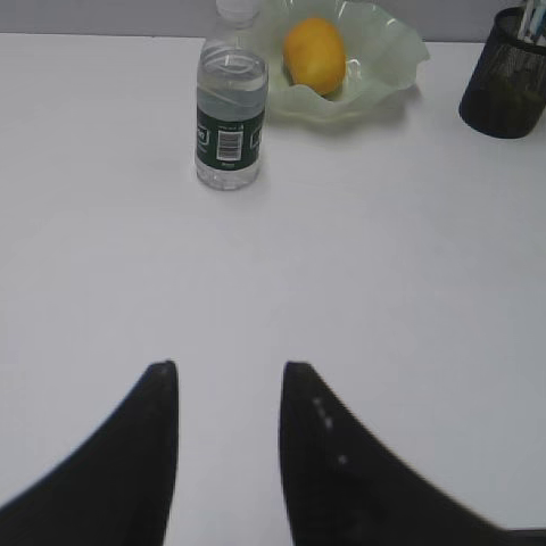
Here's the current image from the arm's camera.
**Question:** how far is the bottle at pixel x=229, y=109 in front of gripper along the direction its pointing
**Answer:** 35.7cm.

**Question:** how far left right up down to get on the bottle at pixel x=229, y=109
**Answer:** Right: 0.6cm, up: 1.8cm.

